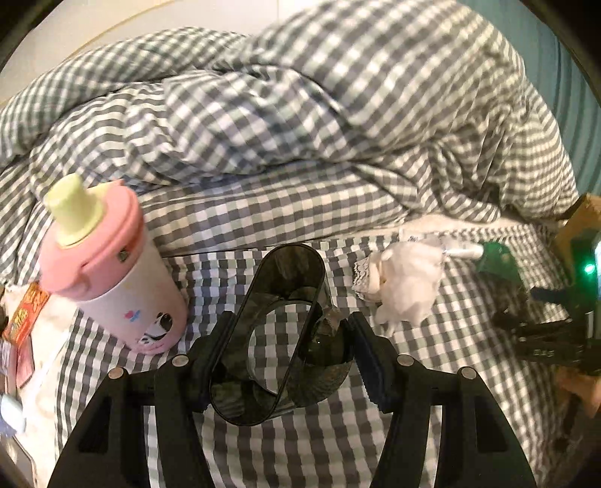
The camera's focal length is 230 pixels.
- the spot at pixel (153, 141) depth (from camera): 6.0 inches
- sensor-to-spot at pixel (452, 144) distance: 8.5 inches
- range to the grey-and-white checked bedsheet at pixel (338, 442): 4.8 inches
